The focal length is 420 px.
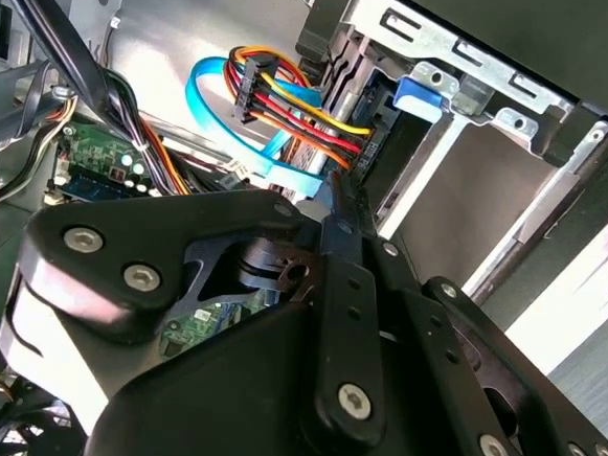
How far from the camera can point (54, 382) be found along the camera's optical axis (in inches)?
3.02

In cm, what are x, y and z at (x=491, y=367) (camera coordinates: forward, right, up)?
(9.9, 4.5, -3.4)

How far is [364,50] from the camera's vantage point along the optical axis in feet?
0.561

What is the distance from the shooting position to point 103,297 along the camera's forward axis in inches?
2.66

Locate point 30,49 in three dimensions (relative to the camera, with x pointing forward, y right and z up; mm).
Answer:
(268, -177, 116)

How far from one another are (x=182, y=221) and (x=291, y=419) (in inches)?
1.88

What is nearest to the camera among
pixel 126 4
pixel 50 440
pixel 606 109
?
pixel 606 109

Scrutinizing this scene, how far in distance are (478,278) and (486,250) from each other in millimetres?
37

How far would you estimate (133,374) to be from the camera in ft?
0.224

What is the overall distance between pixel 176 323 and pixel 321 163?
277 mm

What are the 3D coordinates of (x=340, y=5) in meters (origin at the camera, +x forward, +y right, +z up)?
(0.120, 0.011, 0.065)

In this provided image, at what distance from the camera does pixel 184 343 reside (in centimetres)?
39.9

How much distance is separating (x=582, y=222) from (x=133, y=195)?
28.1 cm

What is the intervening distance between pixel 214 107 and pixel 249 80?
0.170m

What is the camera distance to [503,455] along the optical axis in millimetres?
66

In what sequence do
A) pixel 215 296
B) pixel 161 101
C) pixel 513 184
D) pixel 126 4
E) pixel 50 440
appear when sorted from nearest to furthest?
pixel 215 296 → pixel 513 184 → pixel 126 4 → pixel 161 101 → pixel 50 440

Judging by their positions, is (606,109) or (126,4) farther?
(126,4)

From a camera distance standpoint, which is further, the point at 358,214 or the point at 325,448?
the point at 358,214

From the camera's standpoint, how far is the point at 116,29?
277mm

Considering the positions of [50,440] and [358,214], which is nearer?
[358,214]

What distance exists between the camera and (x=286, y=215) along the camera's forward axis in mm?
112

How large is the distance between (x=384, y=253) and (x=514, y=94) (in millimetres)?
70

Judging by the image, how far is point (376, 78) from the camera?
0.502 feet
